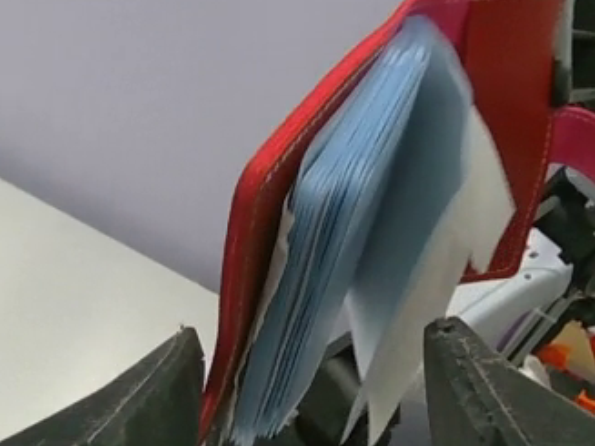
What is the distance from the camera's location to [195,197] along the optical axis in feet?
2.741

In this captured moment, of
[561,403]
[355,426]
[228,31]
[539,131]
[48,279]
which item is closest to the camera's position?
[561,403]

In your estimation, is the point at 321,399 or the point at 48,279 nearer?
the point at 321,399

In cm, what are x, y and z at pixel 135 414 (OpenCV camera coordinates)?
(-2.1, 2.5, 9.2)

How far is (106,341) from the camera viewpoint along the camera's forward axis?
657 millimetres

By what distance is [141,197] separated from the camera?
0.836 metres

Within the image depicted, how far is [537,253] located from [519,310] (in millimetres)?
53

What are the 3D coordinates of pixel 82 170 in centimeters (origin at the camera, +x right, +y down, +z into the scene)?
(-24.1, -5.9, 82.5)

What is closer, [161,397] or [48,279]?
[161,397]

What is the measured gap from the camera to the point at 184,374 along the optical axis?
11.3 cm

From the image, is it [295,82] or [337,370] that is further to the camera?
[295,82]

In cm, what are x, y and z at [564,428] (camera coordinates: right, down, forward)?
(3.2, 2.5, 8.3)

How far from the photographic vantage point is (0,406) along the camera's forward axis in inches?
20.71

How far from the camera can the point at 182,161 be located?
0.820 meters

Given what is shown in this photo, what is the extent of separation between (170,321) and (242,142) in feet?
0.713

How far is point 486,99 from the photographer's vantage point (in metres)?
0.211

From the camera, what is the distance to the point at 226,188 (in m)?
0.831

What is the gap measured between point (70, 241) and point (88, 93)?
16.2 centimetres

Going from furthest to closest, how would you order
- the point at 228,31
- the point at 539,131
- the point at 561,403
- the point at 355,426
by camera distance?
1. the point at 228,31
2. the point at 355,426
3. the point at 539,131
4. the point at 561,403

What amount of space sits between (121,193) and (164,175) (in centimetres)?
5.6

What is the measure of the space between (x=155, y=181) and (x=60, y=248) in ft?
0.452

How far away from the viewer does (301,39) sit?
0.764 metres

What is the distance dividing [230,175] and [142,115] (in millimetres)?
117
